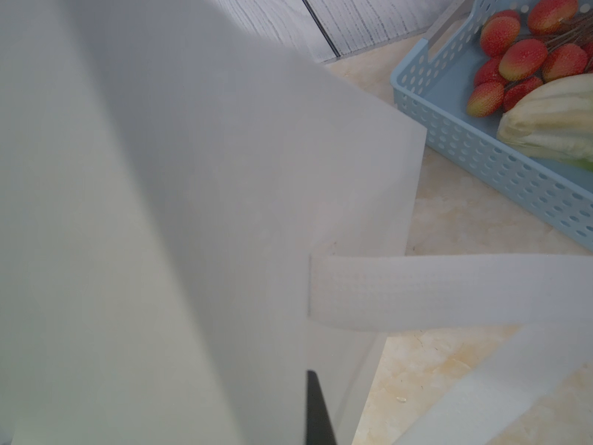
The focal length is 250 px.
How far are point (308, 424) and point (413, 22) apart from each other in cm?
49.2

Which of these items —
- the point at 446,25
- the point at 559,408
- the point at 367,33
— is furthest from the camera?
the point at 367,33

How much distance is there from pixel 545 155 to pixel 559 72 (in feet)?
0.261

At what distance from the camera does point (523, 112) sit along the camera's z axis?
10.40 inches

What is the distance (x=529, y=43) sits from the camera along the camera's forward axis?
11.11 inches

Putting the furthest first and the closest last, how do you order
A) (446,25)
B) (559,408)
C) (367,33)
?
1. (367,33)
2. (446,25)
3. (559,408)

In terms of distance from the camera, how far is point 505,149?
0.815ft

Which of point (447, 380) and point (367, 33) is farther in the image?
point (367, 33)

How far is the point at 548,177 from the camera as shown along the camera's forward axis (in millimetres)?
232

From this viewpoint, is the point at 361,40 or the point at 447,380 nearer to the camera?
the point at 447,380

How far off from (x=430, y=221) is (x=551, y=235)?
0.383 ft

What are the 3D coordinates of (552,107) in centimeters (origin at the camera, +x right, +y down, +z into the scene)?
(24.8, -10.4, 25.2)

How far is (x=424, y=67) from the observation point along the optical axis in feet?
1.017

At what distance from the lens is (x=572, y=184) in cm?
22.3

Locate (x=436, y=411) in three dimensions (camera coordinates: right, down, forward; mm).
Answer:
(153, 193, 265)

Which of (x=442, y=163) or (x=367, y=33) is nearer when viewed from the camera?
(x=442, y=163)

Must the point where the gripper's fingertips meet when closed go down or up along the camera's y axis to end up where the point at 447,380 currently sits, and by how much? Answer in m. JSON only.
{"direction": "down", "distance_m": 0.111}

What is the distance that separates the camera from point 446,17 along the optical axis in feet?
0.986

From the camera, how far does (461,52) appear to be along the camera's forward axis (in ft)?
1.129

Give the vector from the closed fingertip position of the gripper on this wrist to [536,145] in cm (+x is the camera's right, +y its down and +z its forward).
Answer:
(25.3, -13.0, 17.8)

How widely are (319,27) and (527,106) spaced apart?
30.9cm

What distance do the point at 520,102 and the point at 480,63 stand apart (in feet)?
0.335

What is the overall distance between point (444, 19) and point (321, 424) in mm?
392

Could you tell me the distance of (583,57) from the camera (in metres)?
0.267

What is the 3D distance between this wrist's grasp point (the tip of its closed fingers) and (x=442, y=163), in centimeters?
33.8

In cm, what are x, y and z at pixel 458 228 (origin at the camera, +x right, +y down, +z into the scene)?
(19.9, 0.8, 31.0)
